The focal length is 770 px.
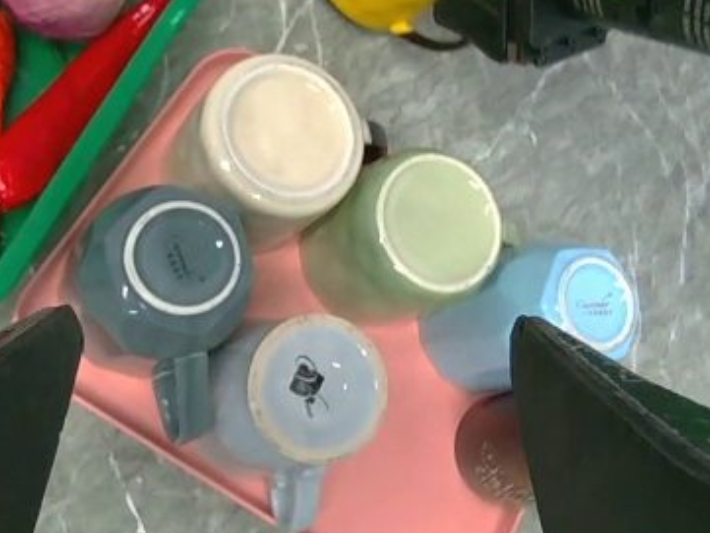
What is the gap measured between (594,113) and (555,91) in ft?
0.118

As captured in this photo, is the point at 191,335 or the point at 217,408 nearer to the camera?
the point at 191,335

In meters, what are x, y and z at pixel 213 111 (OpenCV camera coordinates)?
(-0.066, -0.072, 0.354)

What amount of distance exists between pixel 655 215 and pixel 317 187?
31.6 cm

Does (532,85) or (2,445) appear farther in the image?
(532,85)

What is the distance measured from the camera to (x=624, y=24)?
33.7 centimetres

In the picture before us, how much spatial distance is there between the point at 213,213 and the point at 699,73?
47.2 centimetres

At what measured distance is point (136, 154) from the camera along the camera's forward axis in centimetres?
41.8

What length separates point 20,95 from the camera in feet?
1.306

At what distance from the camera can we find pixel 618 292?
0.399 metres

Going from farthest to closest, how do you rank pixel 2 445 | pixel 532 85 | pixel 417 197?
pixel 532 85, pixel 417 197, pixel 2 445

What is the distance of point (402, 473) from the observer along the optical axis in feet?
1.485

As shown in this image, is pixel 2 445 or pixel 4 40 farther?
pixel 4 40

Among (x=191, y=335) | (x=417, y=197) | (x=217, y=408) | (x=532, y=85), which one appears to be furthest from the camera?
(x=532, y=85)

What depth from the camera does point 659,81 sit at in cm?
60.2

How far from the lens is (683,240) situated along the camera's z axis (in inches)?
22.88

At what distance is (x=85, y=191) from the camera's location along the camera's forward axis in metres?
0.406

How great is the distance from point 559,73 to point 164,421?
0.374m

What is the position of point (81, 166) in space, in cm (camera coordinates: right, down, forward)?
(-12.7, -4.6, 34.9)

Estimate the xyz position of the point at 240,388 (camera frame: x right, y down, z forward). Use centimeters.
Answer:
(-5.1, 5.4, 34.2)

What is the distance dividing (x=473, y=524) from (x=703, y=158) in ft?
1.120

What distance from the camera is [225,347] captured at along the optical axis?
358 millimetres

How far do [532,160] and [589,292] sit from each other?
6.62 inches
